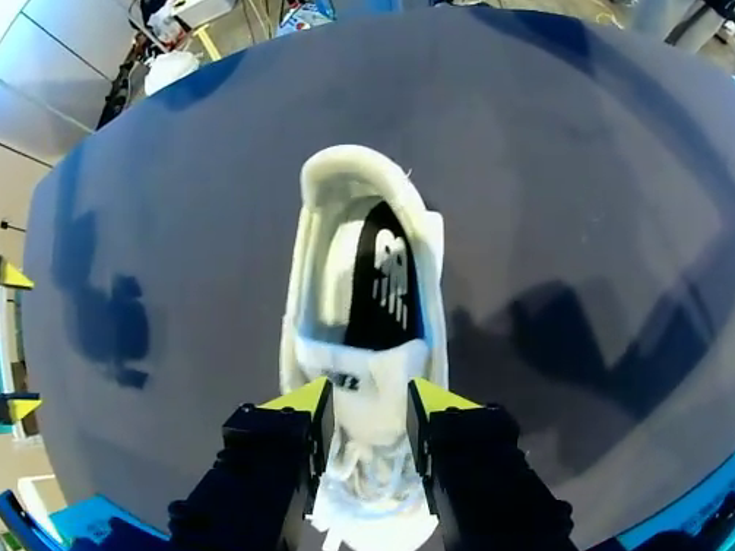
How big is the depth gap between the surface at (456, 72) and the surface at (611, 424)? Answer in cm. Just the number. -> 5.5
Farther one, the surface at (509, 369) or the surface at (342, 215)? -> surface at (509, 369)
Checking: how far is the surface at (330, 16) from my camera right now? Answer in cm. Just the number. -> 58.1
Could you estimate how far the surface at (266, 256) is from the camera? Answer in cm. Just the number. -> 25.5
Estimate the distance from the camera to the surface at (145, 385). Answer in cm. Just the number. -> 26.8
